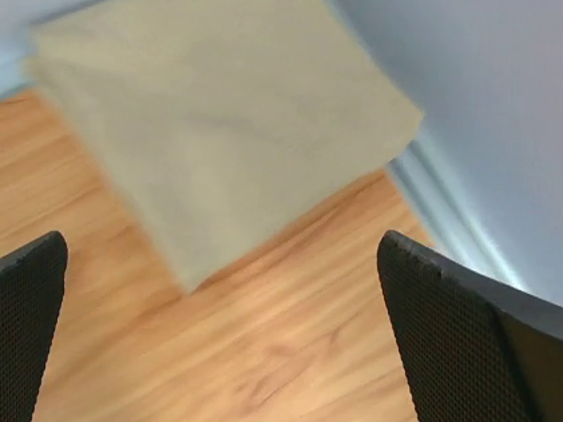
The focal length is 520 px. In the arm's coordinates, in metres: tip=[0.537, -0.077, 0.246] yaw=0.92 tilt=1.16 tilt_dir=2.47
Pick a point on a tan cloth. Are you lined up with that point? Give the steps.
Tan cloth: at (225, 102)
Going straight down, the gripper lands at: (209, 304)
Error right in the picture: about 0.010 m
Error up in the picture: about 0.139 m
Picture right, in the arm's axes = (cos(yaw), sin(yaw)) = (cos(0.92), sin(0.92)) = (0.606, 0.796)
Picture up, in the arm's axes = (-sin(yaw), cos(yaw)) = (-0.796, 0.606)
Move = error right * picture right + error up * picture up = 0.010 * (0.606, 0.796) + 0.139 * (-0.796, 0.606) = (-0.105, 0.092) m
New position = tip + move = (0.537, -0.077) + (-0.105, 0.092) = (0.432, 0.015) m
Distance to move = sqrt((-0.105)^2 + 0.092^2) = 0.140 m
Lined up (within 0.02 m)? 0.140 >= 0.02, so no
